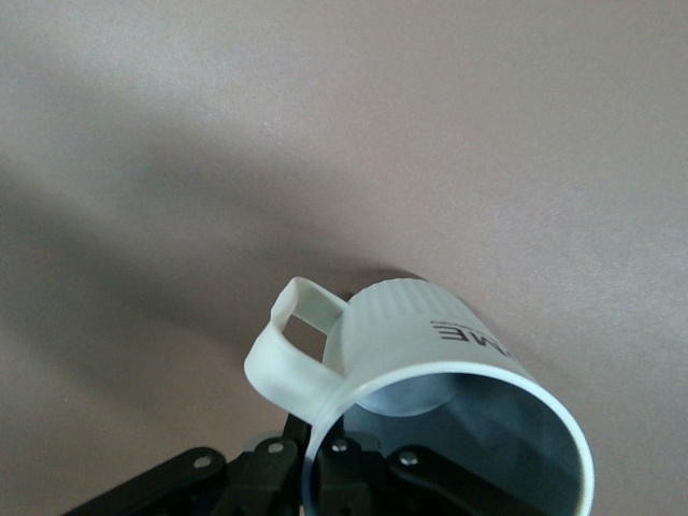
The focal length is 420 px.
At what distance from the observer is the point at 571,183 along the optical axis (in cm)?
20.4

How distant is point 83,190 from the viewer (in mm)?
239

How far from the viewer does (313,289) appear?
19.1 centimetres

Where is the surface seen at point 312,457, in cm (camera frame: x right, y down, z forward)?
(-1.0, 5.5, 11.6)

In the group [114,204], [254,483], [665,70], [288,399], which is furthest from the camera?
[114,204]

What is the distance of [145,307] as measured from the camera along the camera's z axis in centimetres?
24.2

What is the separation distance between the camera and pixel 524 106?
204 millimetres

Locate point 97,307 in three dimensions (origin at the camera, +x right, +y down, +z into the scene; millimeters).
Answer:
(-149, 29, 246)

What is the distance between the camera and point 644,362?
209 mm

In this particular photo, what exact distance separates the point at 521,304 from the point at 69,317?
26.0 centimetres

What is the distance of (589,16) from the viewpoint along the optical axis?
0.196 metres

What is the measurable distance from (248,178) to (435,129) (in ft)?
0.334

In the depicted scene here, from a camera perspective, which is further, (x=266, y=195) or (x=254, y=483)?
(x=266, y=195)

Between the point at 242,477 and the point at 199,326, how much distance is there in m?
0.152

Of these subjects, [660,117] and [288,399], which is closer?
[288,399]

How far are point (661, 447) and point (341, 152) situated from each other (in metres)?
0.225

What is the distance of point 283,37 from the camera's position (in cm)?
21.5

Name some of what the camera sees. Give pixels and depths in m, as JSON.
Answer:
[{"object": "off-white cup", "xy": [430, 333], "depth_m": 0.132}]
